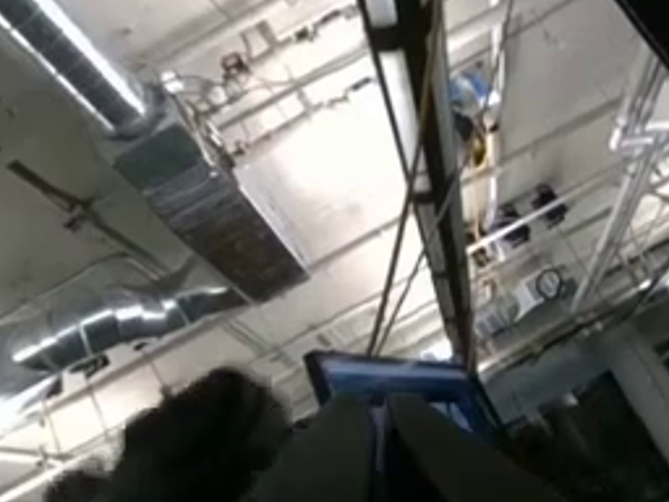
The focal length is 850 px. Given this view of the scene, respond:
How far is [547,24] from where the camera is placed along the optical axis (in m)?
3.55

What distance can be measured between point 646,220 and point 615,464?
1.52m

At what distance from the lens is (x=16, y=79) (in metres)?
2.70

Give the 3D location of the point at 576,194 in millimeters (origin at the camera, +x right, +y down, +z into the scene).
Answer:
(1413, -326, 5046)

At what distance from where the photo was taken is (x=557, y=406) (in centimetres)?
485.3

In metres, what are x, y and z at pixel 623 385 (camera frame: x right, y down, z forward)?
(1.631, 0.766, 4.837)

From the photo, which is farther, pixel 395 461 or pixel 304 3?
pixel 304 3

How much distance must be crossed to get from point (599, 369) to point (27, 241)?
3.23 metres

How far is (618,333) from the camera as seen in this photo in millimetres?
4988

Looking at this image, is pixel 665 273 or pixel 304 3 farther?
pixel 665 273

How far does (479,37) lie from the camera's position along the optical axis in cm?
345.7

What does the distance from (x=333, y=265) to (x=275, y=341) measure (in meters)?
0.80

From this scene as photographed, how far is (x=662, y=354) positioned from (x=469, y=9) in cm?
260.1

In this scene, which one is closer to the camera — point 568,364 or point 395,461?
point 395,461

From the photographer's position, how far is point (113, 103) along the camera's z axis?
2.54 m

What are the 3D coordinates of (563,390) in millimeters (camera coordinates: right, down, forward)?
(1307, 806, 4890)

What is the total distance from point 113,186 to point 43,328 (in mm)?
699

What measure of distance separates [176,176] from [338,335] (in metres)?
2.63

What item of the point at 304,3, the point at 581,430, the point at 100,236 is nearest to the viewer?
the point at 304,3

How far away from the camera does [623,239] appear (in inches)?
202.16

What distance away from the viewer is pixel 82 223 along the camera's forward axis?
3.50 m

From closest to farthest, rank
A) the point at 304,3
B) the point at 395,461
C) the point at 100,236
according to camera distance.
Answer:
the point at 395,461 → the point at 304,3 → the point at 100,236

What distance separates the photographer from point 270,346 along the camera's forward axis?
514.0 centimetres
